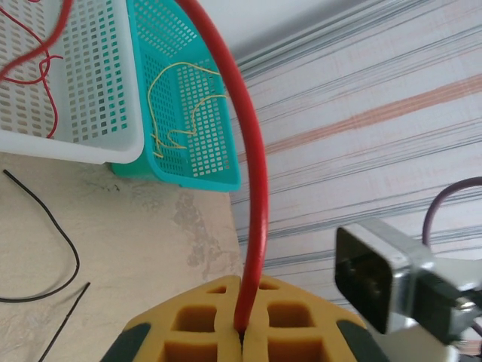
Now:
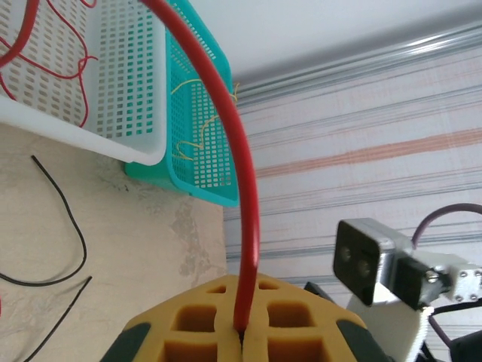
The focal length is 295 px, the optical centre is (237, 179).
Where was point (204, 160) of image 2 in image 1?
[199, 146]
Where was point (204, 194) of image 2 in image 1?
[199, 183]
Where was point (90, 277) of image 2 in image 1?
[88, 283]
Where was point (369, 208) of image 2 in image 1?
[381, 173]
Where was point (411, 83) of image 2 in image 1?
[415, 30]
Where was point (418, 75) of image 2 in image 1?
[422, 19]
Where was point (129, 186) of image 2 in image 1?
[119, 185]
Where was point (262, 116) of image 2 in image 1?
[258, 91]
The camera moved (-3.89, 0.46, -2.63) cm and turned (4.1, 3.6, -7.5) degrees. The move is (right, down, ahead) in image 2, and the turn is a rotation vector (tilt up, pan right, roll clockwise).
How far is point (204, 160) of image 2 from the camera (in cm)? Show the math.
Same point in image 1: (199, 146)
Lens distortion: small
With the camera's turn undone = (199, 146) rotated by (-4.1, -3.6, 7.5) degrees = (184, 161)
Disparity in x = 184 − 204 = -20 px
Pixels from centre = 184 − 237 = -53 px
Depth = (focal length × move right − pixels from centre × move ahead) ÷ disparity = (295 × (-3.89) − (-53) × (-2.63)) ÷ (-20) = (-1147.55 − 139.39) ÷ (-20) = -1286.94 ÷ (-20) = 64.3 cm
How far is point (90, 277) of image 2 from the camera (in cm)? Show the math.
Same point in image 1: (88, 283)
Lens distortion: small
With the camera's turn undone = (88, 283) rotated by (-4.1, -3.6, 7.5) degrees = (45, 289)
Disparity in x = 45 − 90 = -45 px
Pixels from centre = 45 − 237 = -192 px
Depth = (focal length × move right − pixels from centre × move ahead) ÷ disparity = (295 × (-3.89) − (-192) × (-2.63)) ÷ (-45) = (-1147.55 − 504.96) ÷ (-45) = -1652.51 ÷ (-45) = 36.7 cm
